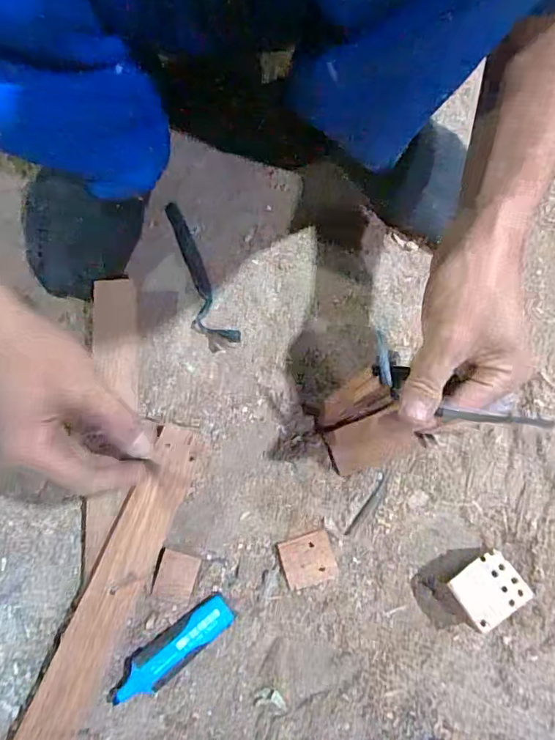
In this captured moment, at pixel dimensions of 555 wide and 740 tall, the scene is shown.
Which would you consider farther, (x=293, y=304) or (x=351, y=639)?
(x=293, y=304)

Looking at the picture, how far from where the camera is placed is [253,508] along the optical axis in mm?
407

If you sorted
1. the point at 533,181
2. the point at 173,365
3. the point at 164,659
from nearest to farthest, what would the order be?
the point at 533,181 → the point at 164,659 → the point at 173,365

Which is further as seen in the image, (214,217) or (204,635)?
(214,217)

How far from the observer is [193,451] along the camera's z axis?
39.7 cm

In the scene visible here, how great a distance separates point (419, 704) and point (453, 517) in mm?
136

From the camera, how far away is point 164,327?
1.457ft

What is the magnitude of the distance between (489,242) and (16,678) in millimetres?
442

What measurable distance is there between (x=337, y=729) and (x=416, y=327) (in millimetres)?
316

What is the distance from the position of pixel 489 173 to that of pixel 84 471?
30.8cm

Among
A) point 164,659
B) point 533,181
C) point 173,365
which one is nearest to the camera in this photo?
point 533,181

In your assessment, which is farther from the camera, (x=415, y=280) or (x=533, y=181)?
(x=415, y=280)

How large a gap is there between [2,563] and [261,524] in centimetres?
20.2

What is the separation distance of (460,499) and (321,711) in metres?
0.188

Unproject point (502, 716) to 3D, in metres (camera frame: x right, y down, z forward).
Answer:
(0.165, 0.253, 0.374)

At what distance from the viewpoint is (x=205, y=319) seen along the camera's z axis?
0.445 meters

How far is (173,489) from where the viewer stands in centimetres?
38.8

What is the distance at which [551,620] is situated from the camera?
38.5 cm

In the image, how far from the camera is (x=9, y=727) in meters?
0.366

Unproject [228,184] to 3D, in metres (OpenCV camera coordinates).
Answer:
(-0.047, -0.176, 0.484)

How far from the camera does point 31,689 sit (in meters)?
0.371

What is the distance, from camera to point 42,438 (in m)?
0.290

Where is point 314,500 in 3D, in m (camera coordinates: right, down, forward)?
(0.029, 0.103, 0.404)
